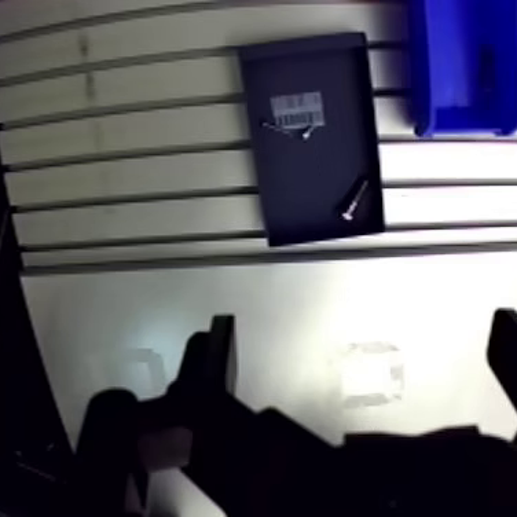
**Question:** If the wrist turned the camera toward the blue bin at pixel x=466, y=30, would it be turning left or right?
**Answer:** Right.

**Question:** Nudging the blue bin at pixel x=466, y=30 so it sits further from the image's vertical centre line means moving it which way, left or right?
**Answer:** Right.

